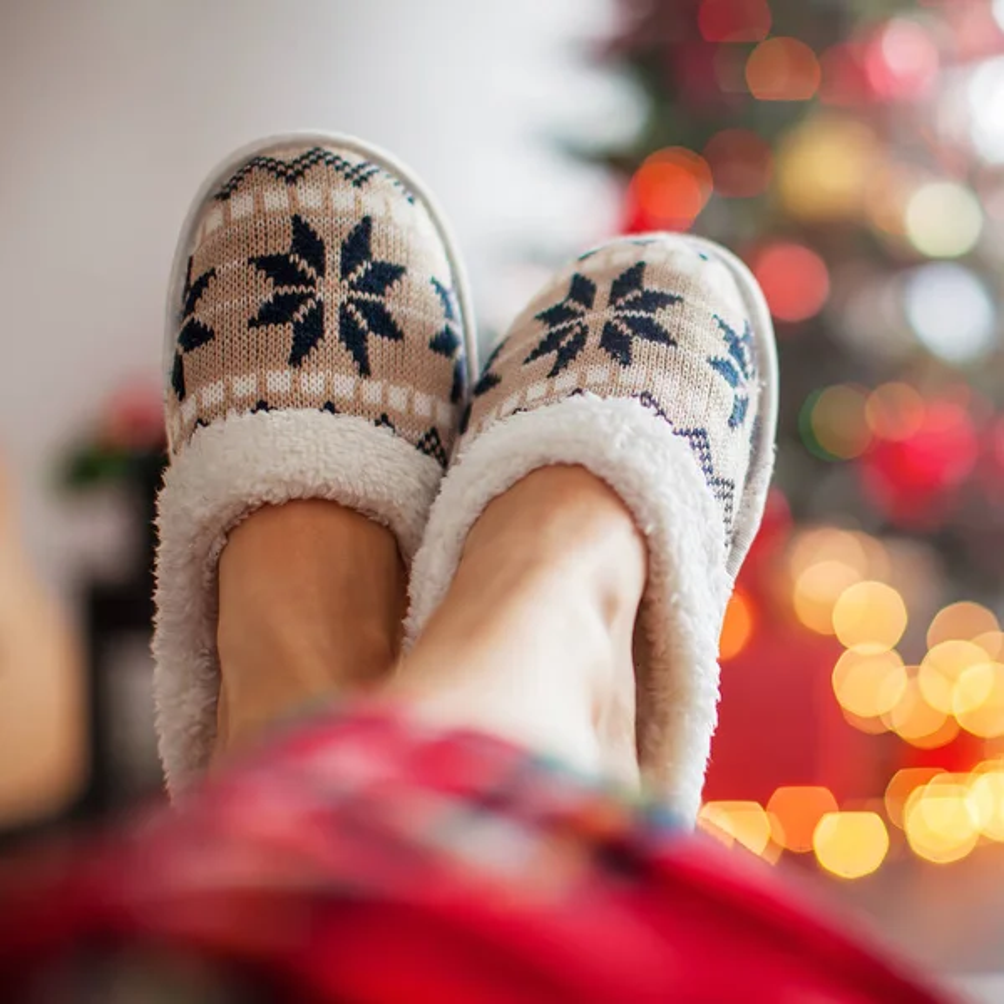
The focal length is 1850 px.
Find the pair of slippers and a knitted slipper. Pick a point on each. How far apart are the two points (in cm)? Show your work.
Pair of slippers: at (440, 430), depth: about 62.1 cm
Knitted slipper: at (295, 380), depth: about 60.7 cm
Difference in the image plane: about 5.0 cm
Depth difference = 62.1 - 60.7 = 1.4 cm
Total distance = sqrt(difference in the image plane^2 + depth difference^2) = sqrt(5.0^2 + 1.4^2) = 5.2 cm
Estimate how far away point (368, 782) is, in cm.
36.0
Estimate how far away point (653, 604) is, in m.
0.533
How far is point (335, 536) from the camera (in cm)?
57.0
